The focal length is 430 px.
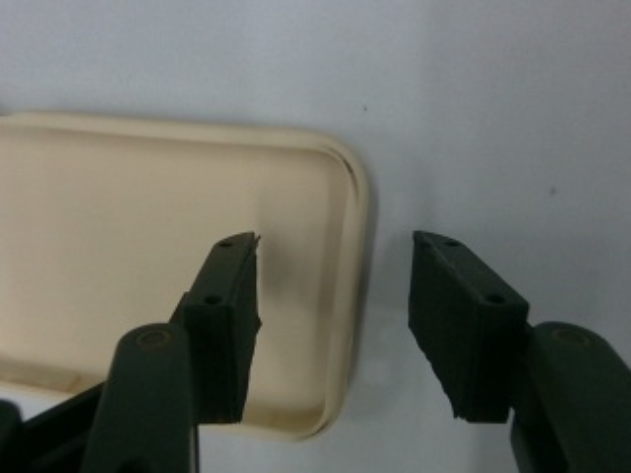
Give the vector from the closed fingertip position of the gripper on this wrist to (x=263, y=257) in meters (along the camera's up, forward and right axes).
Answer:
(0.002, 0.000, -0.019)

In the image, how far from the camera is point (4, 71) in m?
0.11

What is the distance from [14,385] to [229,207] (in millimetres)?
91

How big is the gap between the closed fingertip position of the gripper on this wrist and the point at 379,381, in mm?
35

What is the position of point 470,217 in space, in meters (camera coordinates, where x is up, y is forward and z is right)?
(0.005, 0.106, 0.038)

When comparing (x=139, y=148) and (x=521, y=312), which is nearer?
(x=521, y=312)

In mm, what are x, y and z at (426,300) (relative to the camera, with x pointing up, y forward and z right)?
(-13, 87, 22)

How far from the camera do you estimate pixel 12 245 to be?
0.409 ft

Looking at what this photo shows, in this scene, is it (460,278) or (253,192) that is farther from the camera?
(253,192)

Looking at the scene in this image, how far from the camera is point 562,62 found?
9.6 centimetres

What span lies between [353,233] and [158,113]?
2.36 inches

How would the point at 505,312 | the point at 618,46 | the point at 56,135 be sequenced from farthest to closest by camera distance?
the point at 56,135
the point at 618,46
the point at 505,312

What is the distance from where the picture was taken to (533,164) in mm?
101

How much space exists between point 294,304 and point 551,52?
8.5 centimetres

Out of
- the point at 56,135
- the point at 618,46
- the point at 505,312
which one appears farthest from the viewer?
the point at 56,135

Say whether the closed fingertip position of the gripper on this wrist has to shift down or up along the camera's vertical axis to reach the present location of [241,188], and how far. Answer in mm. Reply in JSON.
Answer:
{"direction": "up", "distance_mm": 20}

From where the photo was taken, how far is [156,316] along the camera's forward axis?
12.2 centimetres

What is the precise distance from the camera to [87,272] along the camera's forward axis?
12.3 centimetres

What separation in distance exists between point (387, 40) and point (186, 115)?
2.10 inches

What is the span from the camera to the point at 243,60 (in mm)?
105

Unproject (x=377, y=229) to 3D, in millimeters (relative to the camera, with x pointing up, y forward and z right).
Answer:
(2, 110, 16)

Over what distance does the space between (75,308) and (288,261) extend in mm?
68

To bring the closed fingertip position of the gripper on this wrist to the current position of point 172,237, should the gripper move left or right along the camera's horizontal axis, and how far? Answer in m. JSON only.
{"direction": "left", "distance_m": 0.045}

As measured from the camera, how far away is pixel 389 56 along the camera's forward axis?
0.10m

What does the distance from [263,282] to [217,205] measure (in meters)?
0.02

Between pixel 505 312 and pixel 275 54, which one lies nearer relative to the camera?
pixel 505 312

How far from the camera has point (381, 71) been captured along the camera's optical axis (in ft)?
0.33
